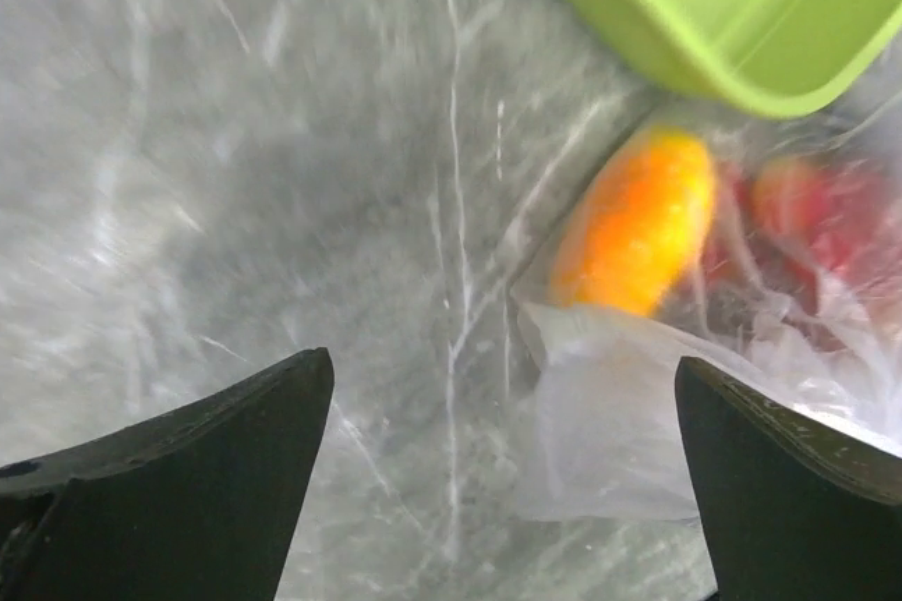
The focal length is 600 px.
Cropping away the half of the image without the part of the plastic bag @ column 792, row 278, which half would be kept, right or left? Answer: right
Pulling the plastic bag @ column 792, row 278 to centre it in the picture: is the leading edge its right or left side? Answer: left
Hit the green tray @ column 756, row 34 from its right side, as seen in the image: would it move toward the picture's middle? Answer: yes
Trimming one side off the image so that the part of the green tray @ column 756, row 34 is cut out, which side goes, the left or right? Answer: right
